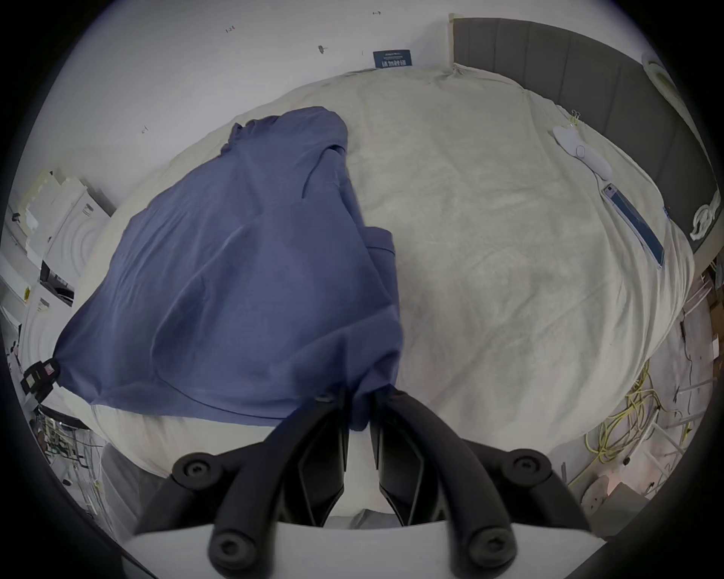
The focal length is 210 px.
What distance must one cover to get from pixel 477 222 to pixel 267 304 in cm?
19.1

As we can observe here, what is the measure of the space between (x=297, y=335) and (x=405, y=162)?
209 mm

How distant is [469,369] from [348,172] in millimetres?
221

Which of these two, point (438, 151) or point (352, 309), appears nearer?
point (352, 309)

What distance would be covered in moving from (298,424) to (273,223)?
17.7cm

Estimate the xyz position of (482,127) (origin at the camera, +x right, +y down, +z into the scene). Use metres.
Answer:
(0.185, -0.252, 0.234)

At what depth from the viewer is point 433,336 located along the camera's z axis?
132mm

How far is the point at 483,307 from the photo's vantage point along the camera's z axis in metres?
0.133

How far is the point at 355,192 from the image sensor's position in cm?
19.8

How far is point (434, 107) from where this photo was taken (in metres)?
0.279

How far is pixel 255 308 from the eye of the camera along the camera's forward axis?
165mm

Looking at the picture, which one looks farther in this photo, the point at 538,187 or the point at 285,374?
the point at 538,187

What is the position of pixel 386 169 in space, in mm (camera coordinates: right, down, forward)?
(26, -132, 209)

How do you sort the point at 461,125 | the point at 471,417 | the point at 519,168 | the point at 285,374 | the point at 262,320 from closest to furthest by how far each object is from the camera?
the point at 471,417 → the point at 285,374 → the point at 262,320 → the point at 519,168 → the point at 461,125

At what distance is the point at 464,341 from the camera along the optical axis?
12.7cm

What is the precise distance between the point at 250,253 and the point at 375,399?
0.559ft

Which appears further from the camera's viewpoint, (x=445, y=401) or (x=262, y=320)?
(x=262, y=320)

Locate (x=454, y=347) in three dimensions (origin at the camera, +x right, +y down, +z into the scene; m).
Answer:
(0.059, 0.037, 0.127)

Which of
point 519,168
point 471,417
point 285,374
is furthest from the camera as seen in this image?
point 519,168

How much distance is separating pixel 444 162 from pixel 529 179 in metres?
0.106

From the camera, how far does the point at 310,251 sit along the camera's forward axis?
168 mm

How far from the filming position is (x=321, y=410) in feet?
0.242

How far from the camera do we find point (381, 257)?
15.8cm
